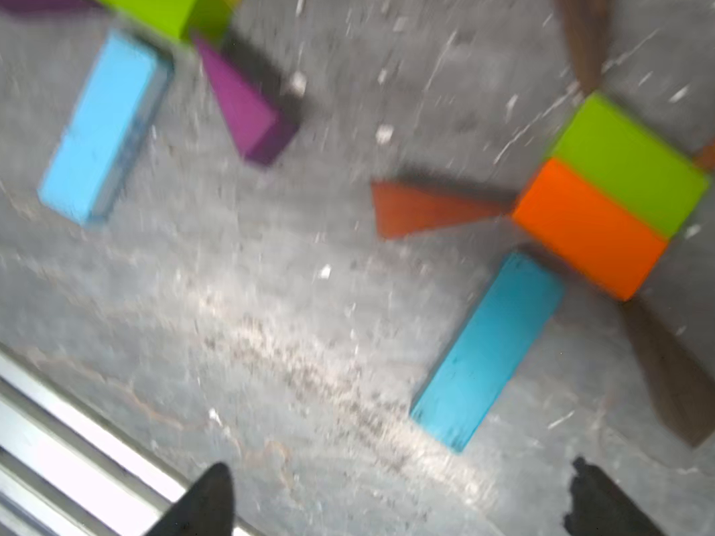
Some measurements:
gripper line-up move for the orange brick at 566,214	65 mm right, 6 mm up.
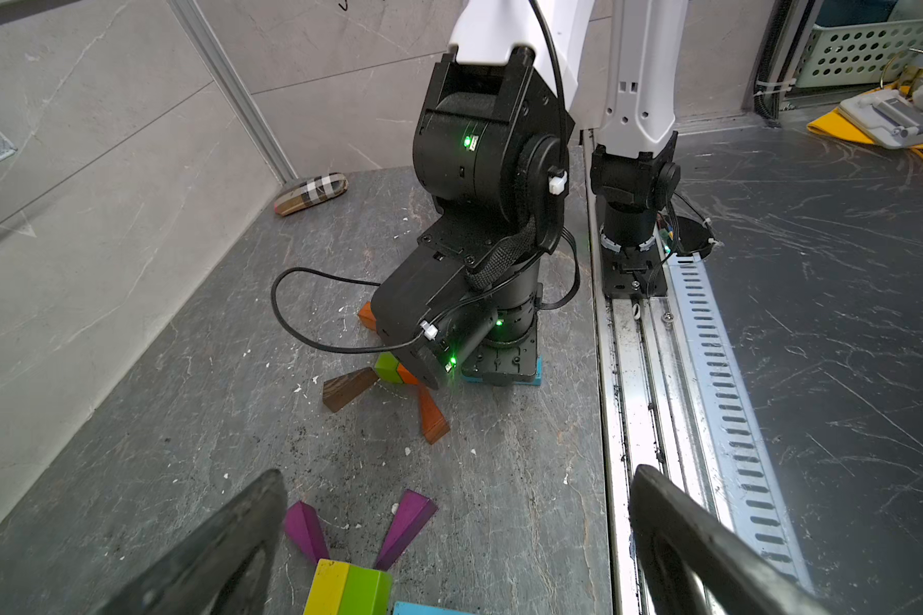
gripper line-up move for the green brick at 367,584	73 mm left, 231 mm down.
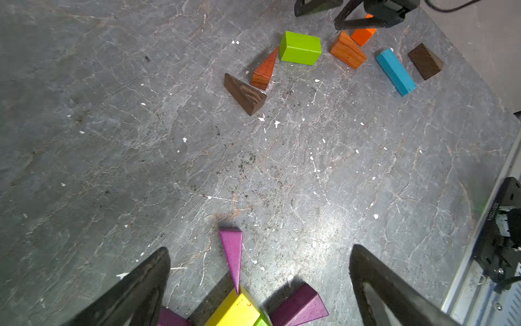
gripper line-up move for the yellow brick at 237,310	23 mm left, 125 mm down.
